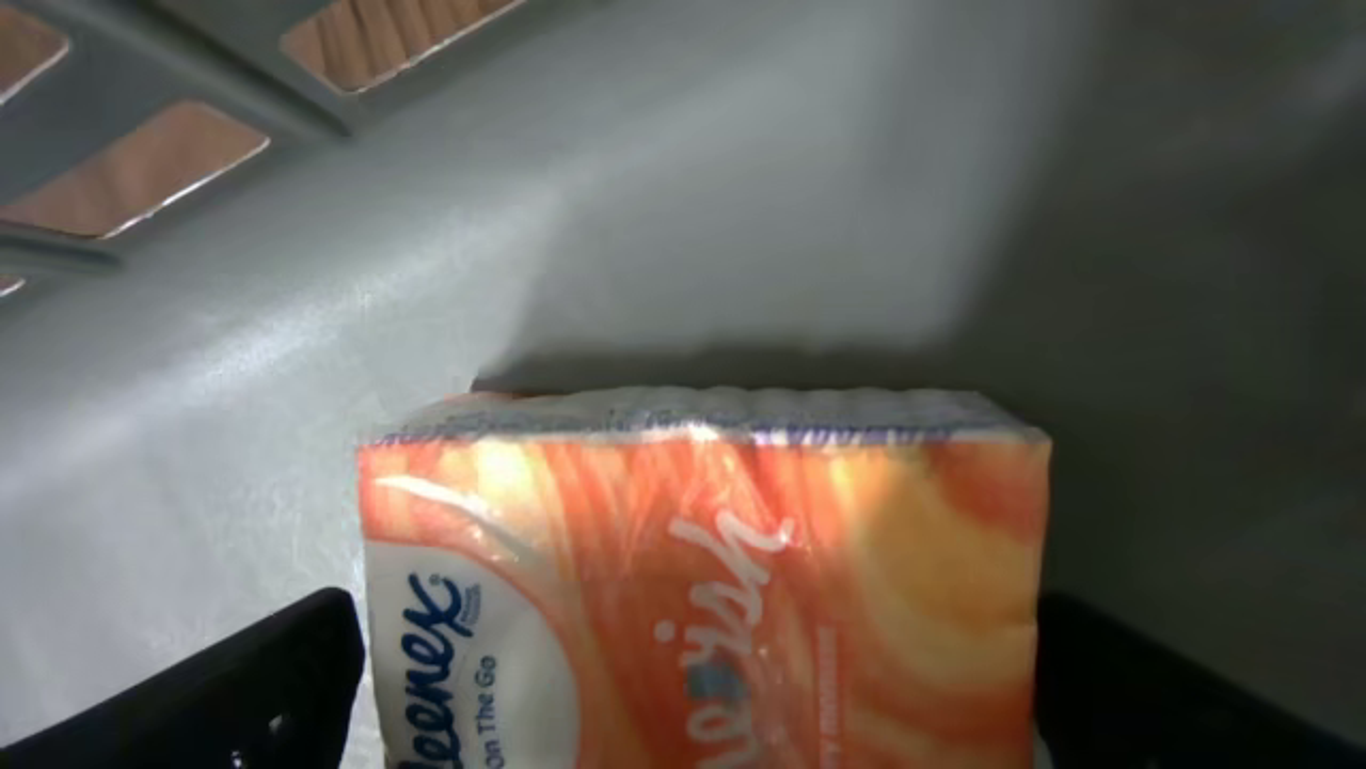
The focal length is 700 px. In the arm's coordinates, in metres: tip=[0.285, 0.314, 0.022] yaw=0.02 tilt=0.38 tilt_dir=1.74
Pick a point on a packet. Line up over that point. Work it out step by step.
Packet: at (705, 577)
Where the gripper would land: (680, 630)
Offset right in the image ≈ 0.004 m
Offset up in the image ≈ 0.016 m
Image right, in the arm's axes = (cos(yaw), sin(yaw)) = (cos(0.02), sin(0.02)) = (1.000, 0.020)
Image up, in the arm's axes = (-sin(yaw), cos(yaw)) = (-0.020, 1.000)
Move = offset right · image right + offset up · image up = 0.004 · (1.000, 0.020) + 0.016 · (-0.020, 1.000) = (0.004, 0.016) m
Goal = tip + move = (0.285, 0.314) + (0.004, 0.016) = (0.289, 0.330) m
Length of the move = √(0.004² + 0.016²) = 0.016 m
Lined up before moving (within 0.02 m)? 0.016 < 0.02, so yes
